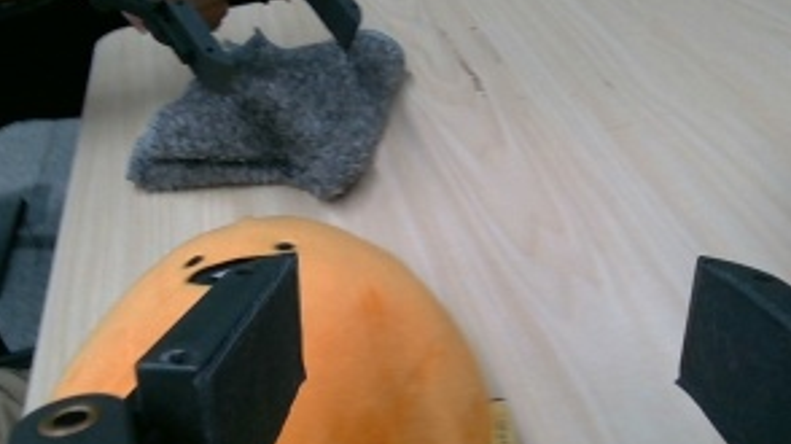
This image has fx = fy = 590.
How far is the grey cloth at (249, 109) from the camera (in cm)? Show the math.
Actual size ≈ 12.6 cm
Edges: (166, 104), (387, 118)
Size in the image = √((387 - 166)² + (118 - 104)²) = 221 px
Depth = focal length · actual size / size in the image = 590 · 12.6 / 221 = 33.6 cm
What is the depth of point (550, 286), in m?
0.28
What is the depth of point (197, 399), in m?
0.06
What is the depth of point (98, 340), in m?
0.16
